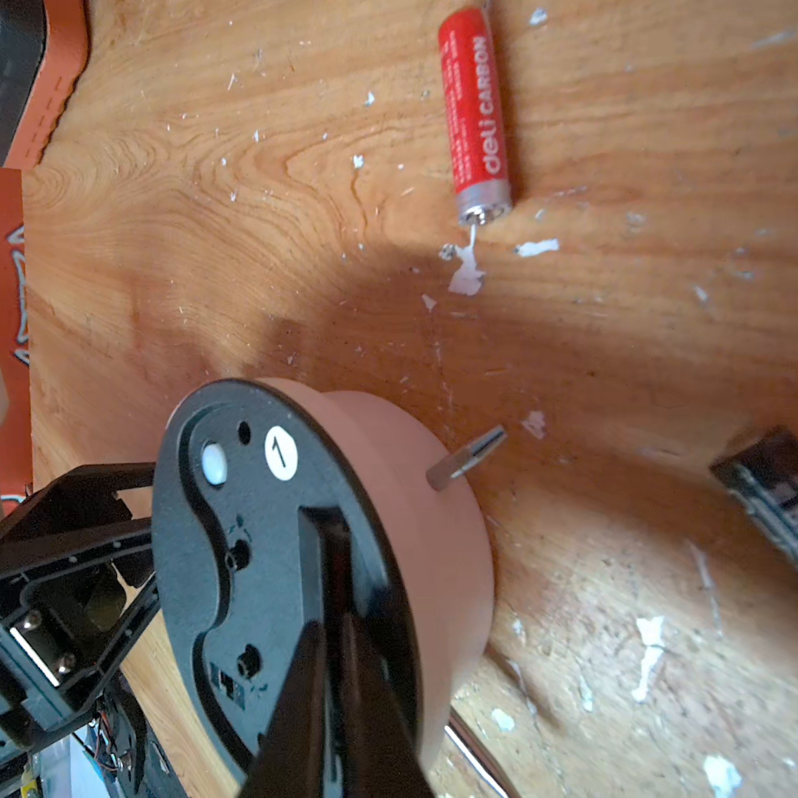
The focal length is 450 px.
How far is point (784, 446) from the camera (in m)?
0.078
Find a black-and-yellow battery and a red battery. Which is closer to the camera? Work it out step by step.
Black-and-yellow battery: pixel (777, 480), depth ≈ 7.8 cm
Red battery: pixel (471, 81), depth ≈ 11.3 cm
Compare the depths: 7.8 < 11.3
Answer: black-and-yellow battery
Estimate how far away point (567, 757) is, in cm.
12.1
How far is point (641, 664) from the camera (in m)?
0.107
